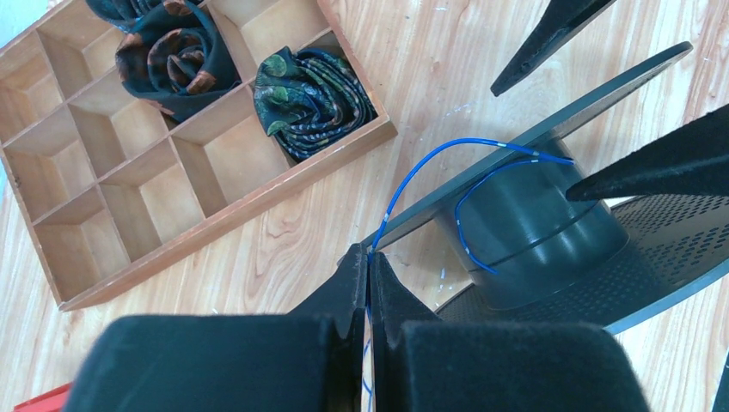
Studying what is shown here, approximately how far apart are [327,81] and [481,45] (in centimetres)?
13.6

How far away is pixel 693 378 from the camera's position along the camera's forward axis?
0.894 ft

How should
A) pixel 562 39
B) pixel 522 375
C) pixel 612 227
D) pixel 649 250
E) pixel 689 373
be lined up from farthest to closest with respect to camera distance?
pixel 689 373
pixel 612 227
pixel 649 250
pixel 562 39
pixel 522 375

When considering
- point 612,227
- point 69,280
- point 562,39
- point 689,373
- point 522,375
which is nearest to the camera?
point 522,375

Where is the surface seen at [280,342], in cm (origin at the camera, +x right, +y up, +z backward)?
(-0.8, -1.2, -3.3)

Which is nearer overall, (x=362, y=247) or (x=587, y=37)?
(x=362, y=247)

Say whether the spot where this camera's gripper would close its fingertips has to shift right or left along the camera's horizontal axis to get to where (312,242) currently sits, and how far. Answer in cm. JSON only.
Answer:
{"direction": "left", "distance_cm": 5.3}

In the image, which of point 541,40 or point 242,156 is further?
point 242,156

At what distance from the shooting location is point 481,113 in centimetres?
31.0

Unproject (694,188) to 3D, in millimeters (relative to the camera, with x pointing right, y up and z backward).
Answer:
(93, 6, -106)

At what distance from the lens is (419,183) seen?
1.047 ft

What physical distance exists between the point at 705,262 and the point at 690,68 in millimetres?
250

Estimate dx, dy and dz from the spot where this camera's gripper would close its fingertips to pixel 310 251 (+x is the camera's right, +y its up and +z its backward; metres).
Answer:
(-0.054, -0.020, -0.189)

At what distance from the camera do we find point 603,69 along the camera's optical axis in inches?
11.48

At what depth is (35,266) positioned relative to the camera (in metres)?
0.404

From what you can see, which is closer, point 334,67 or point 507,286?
point 507,286

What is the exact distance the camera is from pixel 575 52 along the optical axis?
0.971 ft

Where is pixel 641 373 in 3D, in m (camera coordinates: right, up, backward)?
(0.206, -0.125, -0.280)

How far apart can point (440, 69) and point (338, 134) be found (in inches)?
4.30

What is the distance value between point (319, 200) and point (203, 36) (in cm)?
16.6

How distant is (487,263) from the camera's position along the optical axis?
18.6 cm

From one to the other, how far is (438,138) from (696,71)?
19.8cm

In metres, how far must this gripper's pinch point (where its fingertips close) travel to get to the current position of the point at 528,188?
0.084

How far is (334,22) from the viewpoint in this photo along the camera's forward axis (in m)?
0.288

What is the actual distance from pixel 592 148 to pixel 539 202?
6.26 inches

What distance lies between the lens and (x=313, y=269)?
338 millimetres

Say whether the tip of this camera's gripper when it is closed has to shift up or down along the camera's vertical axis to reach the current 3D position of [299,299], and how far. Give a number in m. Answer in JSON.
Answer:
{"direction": "down", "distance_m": 0.063}
